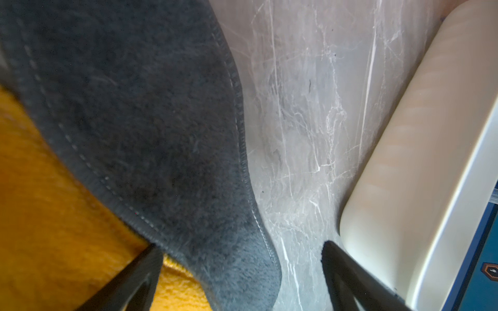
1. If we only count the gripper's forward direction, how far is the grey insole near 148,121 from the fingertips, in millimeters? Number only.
15
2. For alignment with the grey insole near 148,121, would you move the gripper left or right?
left
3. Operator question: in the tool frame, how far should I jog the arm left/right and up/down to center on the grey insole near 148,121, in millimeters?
left 43, up 64
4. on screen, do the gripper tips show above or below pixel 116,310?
above
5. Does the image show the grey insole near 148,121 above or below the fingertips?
above
